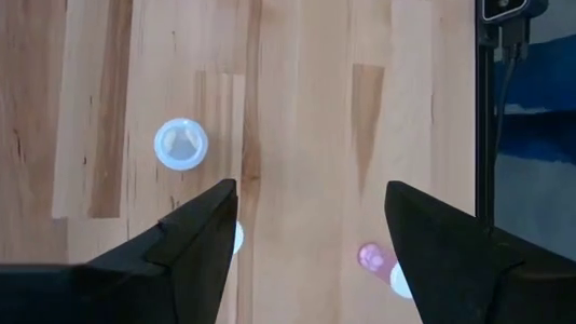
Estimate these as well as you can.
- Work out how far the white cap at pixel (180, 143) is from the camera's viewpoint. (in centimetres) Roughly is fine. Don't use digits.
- twenty-one centimetres
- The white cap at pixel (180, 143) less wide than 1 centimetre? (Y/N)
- N
